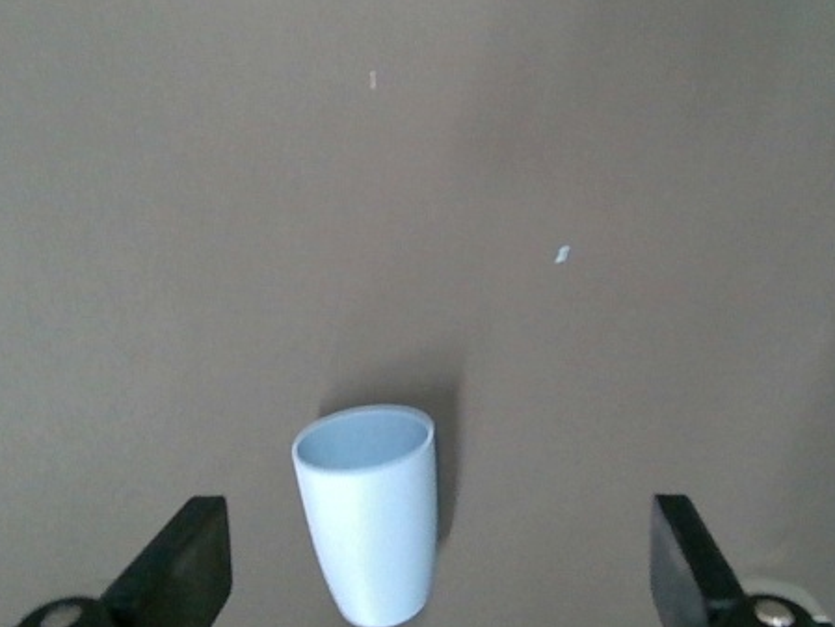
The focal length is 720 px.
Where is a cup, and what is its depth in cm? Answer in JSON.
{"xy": [365, 516], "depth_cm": 38.8}
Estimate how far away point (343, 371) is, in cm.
43.3
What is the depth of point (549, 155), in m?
0.445
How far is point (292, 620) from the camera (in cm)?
44.3
